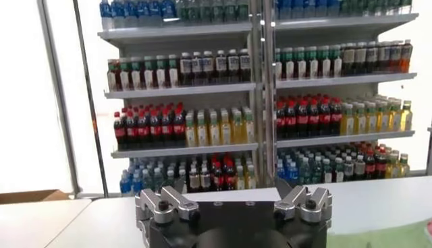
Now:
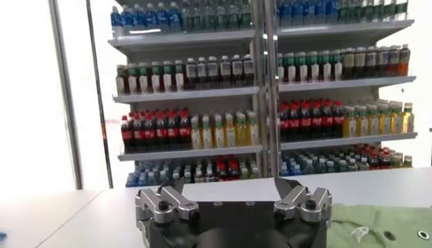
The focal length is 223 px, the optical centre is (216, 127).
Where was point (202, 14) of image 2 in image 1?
[196, 5]
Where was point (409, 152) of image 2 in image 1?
[405, 150]
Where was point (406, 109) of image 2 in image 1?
[404, 107]
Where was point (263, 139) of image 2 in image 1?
[259, 136]
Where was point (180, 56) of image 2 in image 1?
[174, 50]
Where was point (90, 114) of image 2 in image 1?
[82, 108]
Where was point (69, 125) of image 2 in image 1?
[61, 119]
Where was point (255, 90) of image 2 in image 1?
[252, 86]
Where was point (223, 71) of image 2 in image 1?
[219, 67]
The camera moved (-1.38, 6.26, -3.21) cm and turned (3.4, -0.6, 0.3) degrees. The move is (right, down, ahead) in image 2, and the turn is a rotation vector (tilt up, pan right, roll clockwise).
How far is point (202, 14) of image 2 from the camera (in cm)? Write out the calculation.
Match in image 1: (196, 5)
Lens distortion: small
Without the rotation = (196, 5) rotated by (-3.4, 0.6, -0.3) degrees = (198, 22)
Disparity in y = 22 − 14 = 8 px, too small to triangulate
Depth ≈ 131.6 cm
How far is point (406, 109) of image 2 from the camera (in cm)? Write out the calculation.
Match in image 1: (404, 107)
Lens distortion: small
Without the rotation = (404, 107) rotated by (-3.4, 0.6, -0.3) degrees = (407, 119)
Disparity in y = 119 − 109 = 10 px
Pixels from centre = 119 − 127 = -8 px
Depth = (focal length × move down − pixels from centre × move ahead) / disparity = (223 × 6.26 − (-8) × (-3.21)) / 10 = (1395.98 − 25.68) / 10 = 1370.3 / 10 = 137.0 cm
